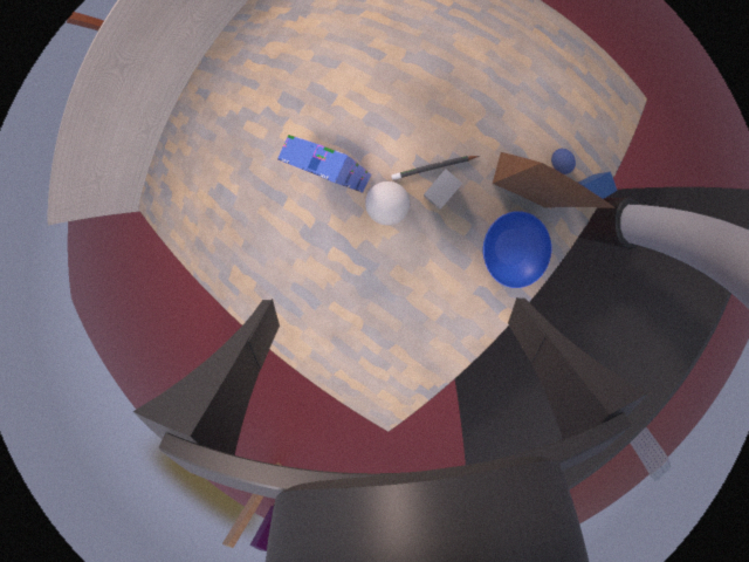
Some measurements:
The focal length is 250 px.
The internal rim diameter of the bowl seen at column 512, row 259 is 104 mm.
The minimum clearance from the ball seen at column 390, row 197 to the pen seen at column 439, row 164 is 13 mm.
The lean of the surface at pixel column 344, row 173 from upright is 1 degree.
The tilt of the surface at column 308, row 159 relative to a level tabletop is 0 degrees.
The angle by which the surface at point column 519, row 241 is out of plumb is 89 degrees.
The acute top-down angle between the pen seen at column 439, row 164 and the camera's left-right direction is 17 degrees.
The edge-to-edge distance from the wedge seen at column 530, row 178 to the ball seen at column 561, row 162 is 10 mm.
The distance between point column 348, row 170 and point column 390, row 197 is 67 mm.
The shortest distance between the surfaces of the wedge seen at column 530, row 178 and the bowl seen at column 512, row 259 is 25 mm.
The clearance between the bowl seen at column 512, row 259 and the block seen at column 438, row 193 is 65 mm.
